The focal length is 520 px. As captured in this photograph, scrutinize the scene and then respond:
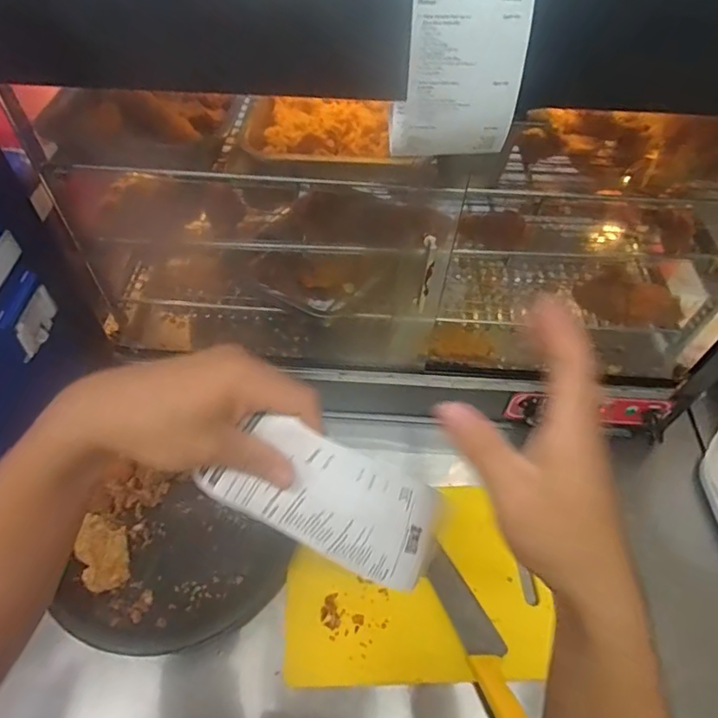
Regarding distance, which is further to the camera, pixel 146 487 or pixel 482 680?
pixel 146 487

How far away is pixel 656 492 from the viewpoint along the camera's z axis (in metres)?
0.854

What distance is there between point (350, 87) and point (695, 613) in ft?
2.735

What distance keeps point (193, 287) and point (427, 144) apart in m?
0.523

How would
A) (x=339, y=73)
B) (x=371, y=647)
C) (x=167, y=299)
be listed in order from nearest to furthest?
(x=339, y=73) → (x=371, y=647) → (x=167, y=299)

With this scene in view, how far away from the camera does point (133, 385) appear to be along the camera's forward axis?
287mm

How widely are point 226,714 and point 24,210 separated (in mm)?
723

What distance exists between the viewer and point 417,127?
39.4 cm

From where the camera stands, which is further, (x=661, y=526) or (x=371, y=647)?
(x=661, y=526)

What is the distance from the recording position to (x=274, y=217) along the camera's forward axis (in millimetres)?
809

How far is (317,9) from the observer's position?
394 millimetres

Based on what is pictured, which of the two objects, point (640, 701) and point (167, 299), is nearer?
point (640, 701)

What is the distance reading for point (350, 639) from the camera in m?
0.656

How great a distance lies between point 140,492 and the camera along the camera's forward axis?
72.6 centimetres

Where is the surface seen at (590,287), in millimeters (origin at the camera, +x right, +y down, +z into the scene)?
(356, -110, 817)

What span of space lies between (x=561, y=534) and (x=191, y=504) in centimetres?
58.2

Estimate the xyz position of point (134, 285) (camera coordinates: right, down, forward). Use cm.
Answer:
(-34.4, -11.3, 78.7)

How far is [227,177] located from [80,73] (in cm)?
16.2

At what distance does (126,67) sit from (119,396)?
363mm

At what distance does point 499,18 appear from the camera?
343 mm

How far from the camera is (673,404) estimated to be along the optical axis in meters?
0.776

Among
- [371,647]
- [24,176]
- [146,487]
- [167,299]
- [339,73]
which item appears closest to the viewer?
[339,73]

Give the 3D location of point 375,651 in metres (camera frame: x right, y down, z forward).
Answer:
(0.019, 0.360, 0.647)
